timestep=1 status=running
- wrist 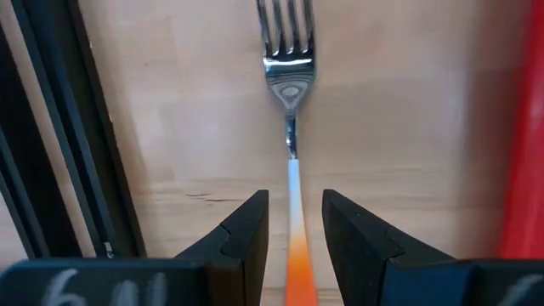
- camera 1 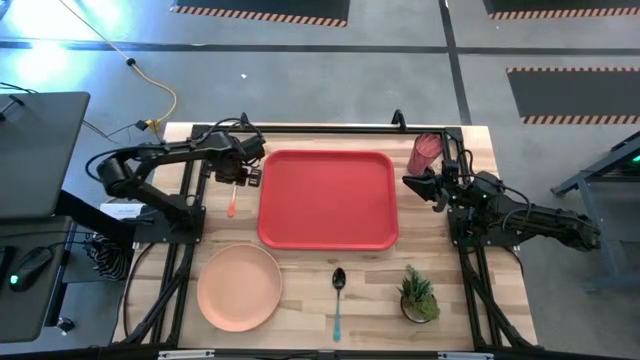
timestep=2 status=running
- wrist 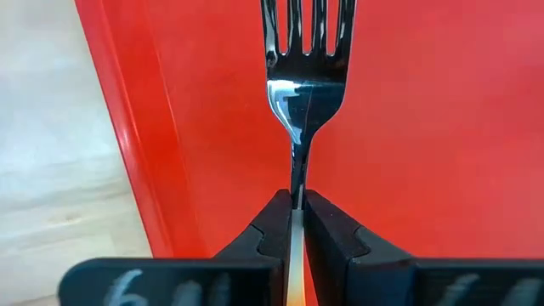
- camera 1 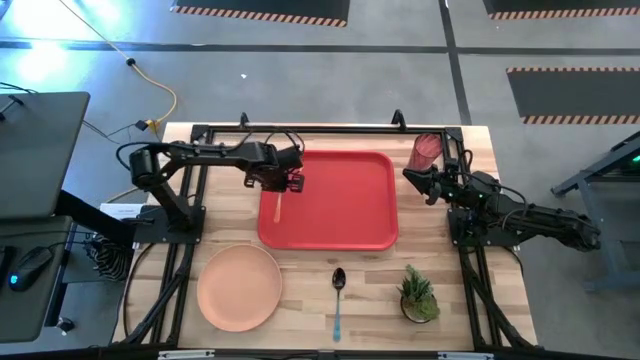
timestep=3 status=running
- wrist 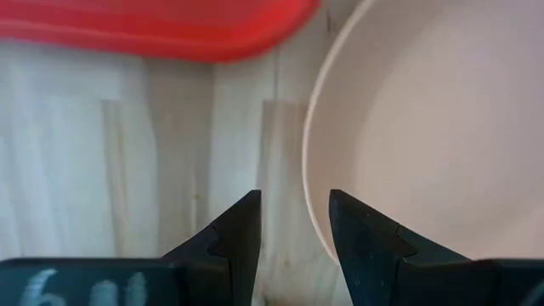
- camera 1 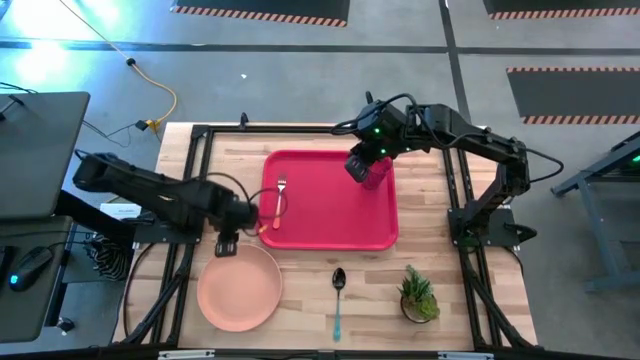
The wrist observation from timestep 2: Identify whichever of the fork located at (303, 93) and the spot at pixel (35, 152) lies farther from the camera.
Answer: The spot at pixel (35, 152)
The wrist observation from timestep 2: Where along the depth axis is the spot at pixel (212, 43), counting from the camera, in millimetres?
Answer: 133mm
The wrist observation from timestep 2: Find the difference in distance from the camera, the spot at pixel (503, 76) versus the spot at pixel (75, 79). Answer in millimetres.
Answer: 27mm
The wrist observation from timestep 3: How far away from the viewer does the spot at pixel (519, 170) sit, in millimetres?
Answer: 218mm
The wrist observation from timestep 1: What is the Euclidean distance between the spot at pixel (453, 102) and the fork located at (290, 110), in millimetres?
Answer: 77mm
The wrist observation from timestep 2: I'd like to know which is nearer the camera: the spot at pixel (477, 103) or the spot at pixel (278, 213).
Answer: The spot at pixel (278, 213)
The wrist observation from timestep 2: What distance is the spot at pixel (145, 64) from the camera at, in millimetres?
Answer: 126mm
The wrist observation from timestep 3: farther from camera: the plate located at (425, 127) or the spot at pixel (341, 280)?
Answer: The spot at pixel (341, 280)
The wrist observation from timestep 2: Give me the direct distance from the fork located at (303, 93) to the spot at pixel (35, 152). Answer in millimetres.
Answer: 139mm
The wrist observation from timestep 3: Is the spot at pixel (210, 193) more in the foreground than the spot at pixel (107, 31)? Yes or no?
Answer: No
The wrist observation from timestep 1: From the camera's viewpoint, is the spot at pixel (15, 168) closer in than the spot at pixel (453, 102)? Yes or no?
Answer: No
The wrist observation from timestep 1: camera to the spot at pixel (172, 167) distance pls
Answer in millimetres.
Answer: 166mm
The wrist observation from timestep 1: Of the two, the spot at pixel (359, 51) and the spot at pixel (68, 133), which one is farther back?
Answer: The spot at pixel (68, 133)
